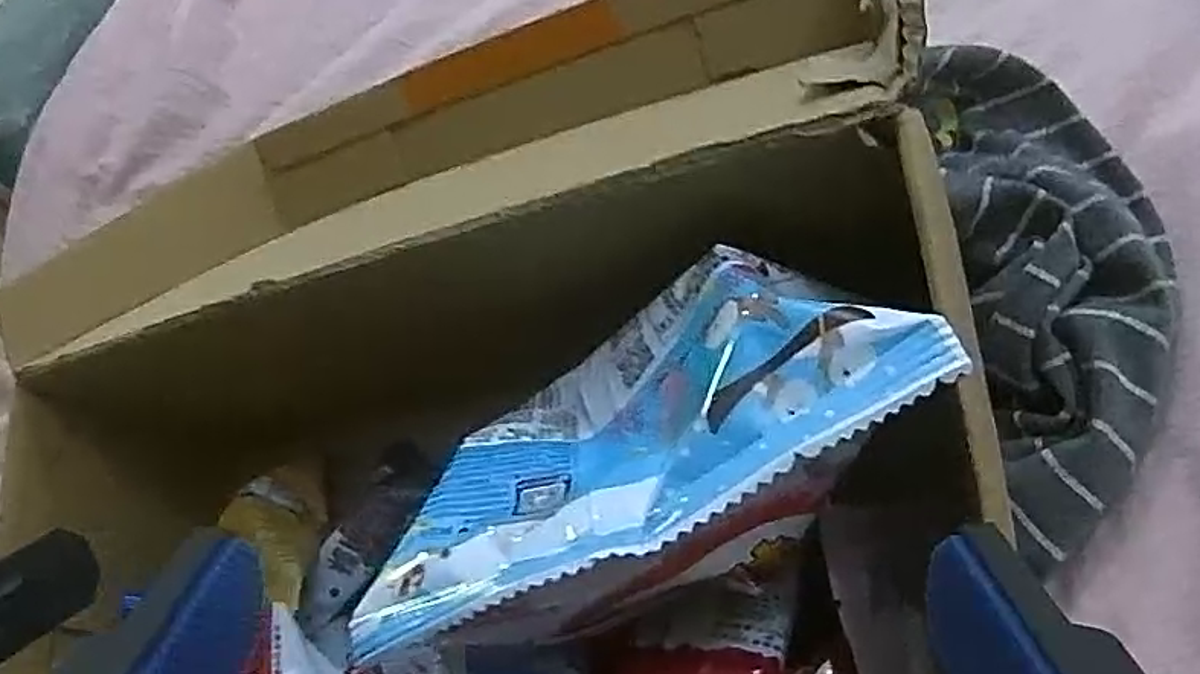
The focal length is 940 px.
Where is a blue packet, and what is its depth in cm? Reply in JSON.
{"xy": [703, 435], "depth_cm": 15.6}
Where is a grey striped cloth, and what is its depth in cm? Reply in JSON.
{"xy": [1068, 249], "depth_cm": 24.0}
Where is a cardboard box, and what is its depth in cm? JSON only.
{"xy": [449, 235], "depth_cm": 20.3}
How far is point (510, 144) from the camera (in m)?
0.38
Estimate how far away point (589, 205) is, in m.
0.19
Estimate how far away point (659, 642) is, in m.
0.20
